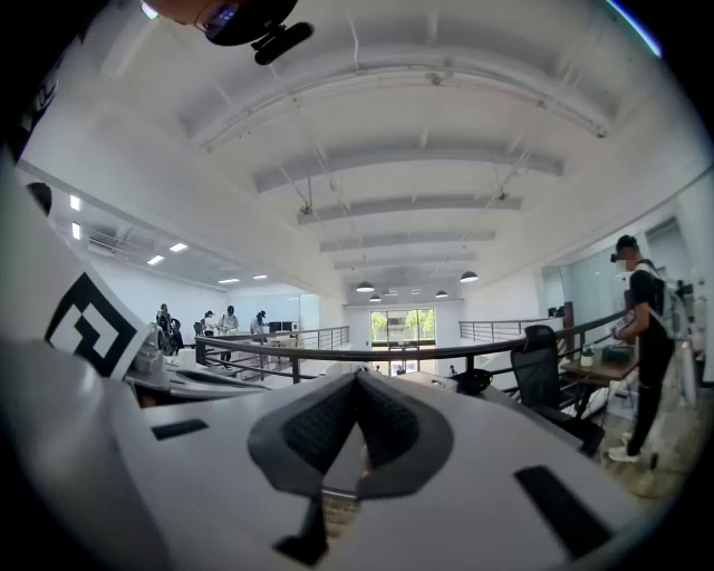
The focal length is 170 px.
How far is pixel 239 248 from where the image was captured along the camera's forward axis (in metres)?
2.349

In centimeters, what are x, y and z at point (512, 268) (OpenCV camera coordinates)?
(443.4, -55.0, 384.1)

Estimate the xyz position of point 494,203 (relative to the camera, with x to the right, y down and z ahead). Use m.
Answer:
(3.277, -2.024, 3.156)

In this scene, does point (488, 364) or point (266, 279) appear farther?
point (266, 279)

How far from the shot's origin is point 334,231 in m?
4.570

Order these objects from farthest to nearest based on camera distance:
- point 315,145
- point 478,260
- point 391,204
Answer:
point 478,260, point 391,204, point 315,145

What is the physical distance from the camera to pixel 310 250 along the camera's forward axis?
4.750 metres

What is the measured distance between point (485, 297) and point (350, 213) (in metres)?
5.630

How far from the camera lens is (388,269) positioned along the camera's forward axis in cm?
689.6

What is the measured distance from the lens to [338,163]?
7.517ft

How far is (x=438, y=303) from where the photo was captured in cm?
659.9

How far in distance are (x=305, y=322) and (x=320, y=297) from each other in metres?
1.080

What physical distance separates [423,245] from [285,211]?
419.6 cm

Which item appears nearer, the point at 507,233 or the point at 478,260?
the point at 507,233

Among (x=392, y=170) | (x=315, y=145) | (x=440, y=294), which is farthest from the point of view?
(x=440, y=294)

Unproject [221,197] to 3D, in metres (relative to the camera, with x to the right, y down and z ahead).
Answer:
(-2.082, -1.354, 1.946)

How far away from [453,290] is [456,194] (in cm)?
461.9

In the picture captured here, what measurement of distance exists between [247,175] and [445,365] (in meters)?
8.441

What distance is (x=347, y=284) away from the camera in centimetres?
713.7

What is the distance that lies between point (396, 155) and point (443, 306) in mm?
6024

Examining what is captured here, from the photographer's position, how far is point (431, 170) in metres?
2.539

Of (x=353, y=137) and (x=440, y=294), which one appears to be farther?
(x=440, y=294)

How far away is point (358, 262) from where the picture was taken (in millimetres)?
6292
